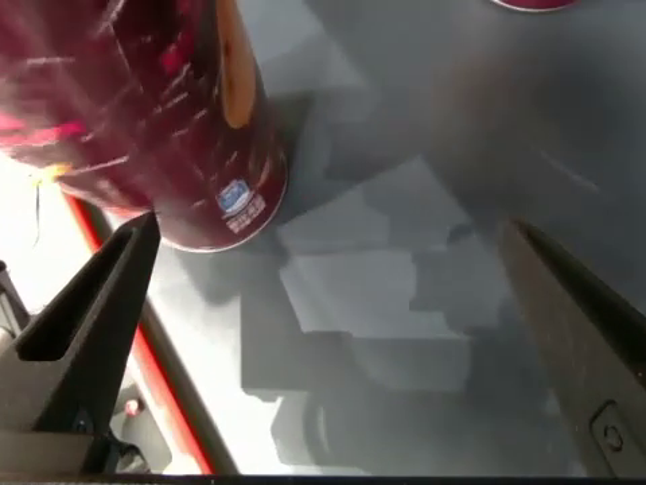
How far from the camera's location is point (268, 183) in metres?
0.166

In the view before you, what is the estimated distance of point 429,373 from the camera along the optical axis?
0.183m

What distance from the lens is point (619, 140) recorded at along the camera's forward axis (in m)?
0.201

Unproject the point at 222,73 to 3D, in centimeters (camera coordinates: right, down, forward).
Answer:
(-2.5, -4.2, 10.7)

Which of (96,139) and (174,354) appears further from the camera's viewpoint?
(174,354)

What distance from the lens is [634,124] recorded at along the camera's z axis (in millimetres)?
201

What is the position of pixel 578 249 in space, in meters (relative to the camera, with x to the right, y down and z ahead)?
(0.107, 0.003, 0.192)

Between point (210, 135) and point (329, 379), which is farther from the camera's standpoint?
point (329, 379)

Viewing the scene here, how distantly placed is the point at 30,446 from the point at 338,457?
0.456 feet

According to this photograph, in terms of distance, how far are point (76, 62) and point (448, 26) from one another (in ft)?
0.615

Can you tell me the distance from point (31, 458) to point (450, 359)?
0.514 ft

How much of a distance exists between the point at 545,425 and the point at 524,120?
0.130 metres

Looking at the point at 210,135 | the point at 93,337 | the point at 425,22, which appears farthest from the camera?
the point at 425,22

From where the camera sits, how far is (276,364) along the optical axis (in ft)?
0.608

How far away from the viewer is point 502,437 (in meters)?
0.177

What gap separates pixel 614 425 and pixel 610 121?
16.7 centimetres

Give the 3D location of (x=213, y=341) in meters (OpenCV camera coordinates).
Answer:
(-0.048, 0.043, 0.188)

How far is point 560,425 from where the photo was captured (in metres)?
0.178

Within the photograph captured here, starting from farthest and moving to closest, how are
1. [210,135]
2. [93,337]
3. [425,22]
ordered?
[425,22], [210,135], [93,337]

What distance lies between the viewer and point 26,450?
58 millimetres

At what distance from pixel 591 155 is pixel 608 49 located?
53 mm

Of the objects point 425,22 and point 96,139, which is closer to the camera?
point 96,139

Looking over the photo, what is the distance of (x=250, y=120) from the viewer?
13.2 cm
